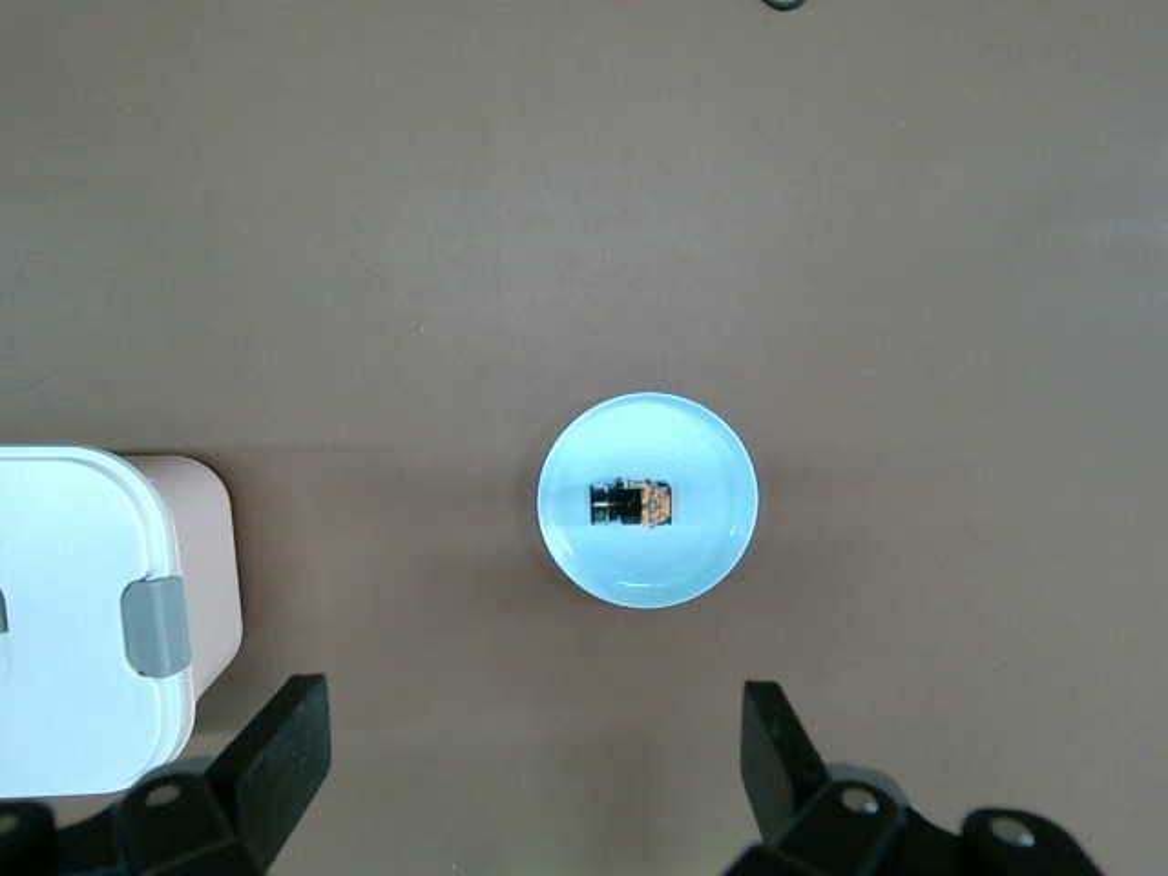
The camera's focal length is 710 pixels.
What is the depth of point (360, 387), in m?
0.60
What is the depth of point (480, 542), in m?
0.61
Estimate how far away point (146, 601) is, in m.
0.46
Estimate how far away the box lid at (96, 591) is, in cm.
49.3
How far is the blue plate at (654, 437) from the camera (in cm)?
59.3
